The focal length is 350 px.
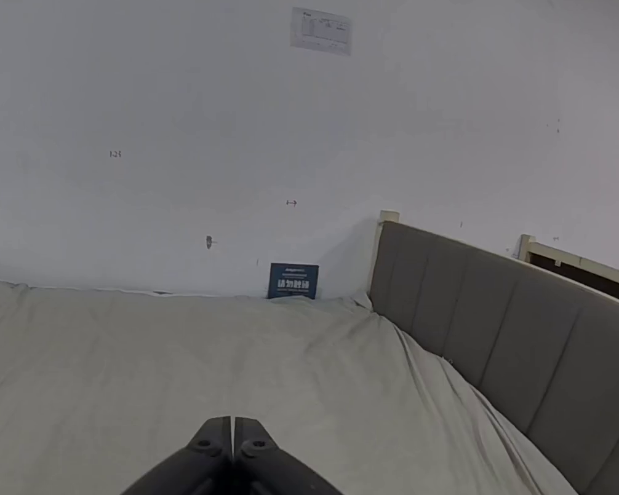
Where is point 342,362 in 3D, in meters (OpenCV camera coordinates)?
(0.081, 0.258, 0.768)

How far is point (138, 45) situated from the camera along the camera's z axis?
0.961 m

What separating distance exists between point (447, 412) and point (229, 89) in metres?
1.101

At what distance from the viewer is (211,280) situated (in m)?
1.183

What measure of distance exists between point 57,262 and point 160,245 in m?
0.395

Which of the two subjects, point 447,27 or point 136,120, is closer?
point 136,120

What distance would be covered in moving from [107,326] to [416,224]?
1145 mm

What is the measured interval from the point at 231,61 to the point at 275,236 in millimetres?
627

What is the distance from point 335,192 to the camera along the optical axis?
1.247 m

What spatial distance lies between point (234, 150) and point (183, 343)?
26.11 inches

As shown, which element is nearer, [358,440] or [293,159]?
[358,440]

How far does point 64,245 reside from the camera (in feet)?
3.313

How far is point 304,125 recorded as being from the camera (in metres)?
1.172

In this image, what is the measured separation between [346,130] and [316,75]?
0.220 meters

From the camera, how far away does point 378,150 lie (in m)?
1.261

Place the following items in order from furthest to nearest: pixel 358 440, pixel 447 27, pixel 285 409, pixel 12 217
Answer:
1. pixel 447 27
2. pixel 12 217
3. pixel 285 409
4. pixel 358 440

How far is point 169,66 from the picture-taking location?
1.008 meters

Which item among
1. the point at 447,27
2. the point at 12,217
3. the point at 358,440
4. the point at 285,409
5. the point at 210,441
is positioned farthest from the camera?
the point at 447,27

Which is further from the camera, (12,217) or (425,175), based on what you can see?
(425,175)

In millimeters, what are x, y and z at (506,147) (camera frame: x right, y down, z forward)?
(911, -456, 1425)

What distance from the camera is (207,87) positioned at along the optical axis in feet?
3.473

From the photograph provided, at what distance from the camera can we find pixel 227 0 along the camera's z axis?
1.012 meters

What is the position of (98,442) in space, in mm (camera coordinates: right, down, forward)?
(-301, 290, 394)
